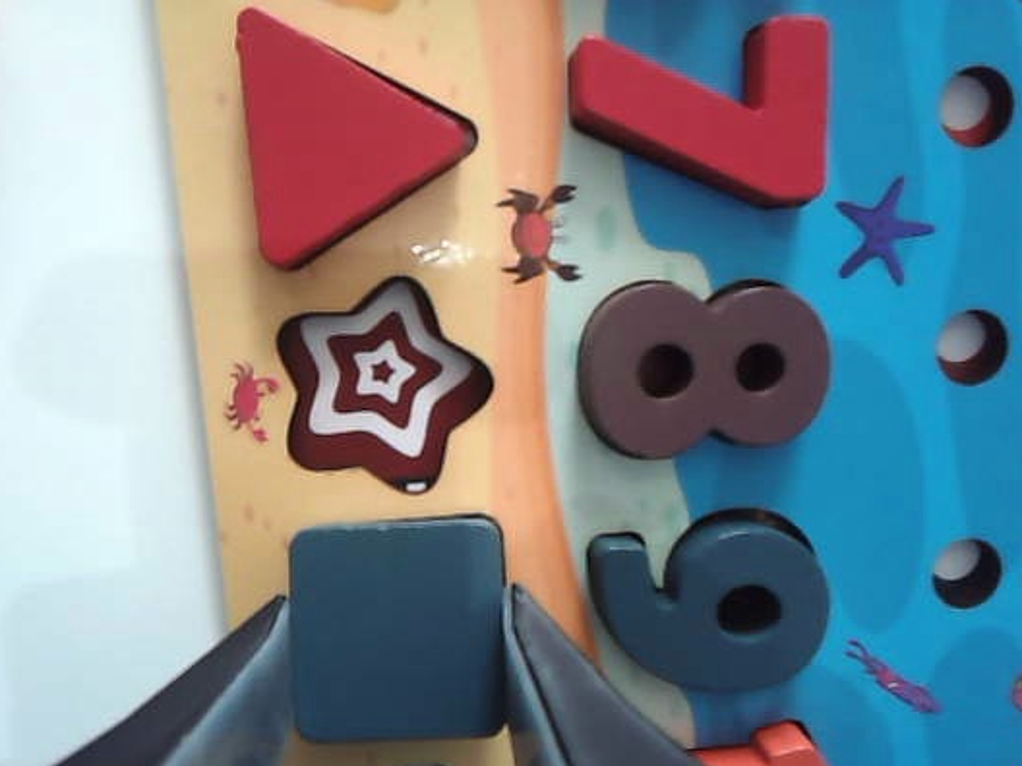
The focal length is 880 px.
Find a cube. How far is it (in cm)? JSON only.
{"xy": [395, 629], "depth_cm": 12.7}
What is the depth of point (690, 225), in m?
0.136
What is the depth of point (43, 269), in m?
0.132
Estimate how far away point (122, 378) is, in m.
0.138
